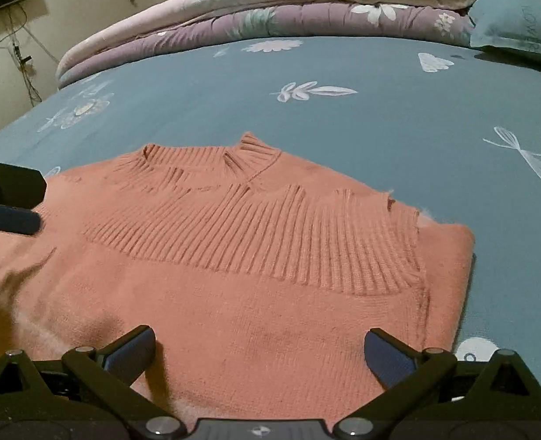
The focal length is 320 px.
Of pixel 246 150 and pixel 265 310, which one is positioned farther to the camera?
pixel 246 150

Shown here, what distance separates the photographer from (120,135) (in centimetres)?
44.0

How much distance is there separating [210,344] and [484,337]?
147 millimetres

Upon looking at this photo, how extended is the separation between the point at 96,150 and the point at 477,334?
0.491 meters

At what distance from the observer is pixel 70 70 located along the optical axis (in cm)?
118.8

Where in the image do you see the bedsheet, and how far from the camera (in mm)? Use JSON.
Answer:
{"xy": [403, 128], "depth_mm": 318}

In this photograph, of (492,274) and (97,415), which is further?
(492,274)

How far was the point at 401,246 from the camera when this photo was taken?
0.179 meters

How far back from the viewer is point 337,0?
2.382 feet

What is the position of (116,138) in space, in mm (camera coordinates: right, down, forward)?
(-229, -126, 436)

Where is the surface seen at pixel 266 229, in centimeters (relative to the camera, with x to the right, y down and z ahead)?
(-0.3, 0.6, 21.2)

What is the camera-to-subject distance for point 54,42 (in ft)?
5.141

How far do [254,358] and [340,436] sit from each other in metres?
0.101

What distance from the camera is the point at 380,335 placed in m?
0.115

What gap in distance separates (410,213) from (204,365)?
156mm

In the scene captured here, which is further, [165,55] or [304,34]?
[165,55]

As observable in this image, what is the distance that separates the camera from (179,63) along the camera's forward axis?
0.764m

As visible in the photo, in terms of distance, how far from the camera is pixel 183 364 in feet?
0.471
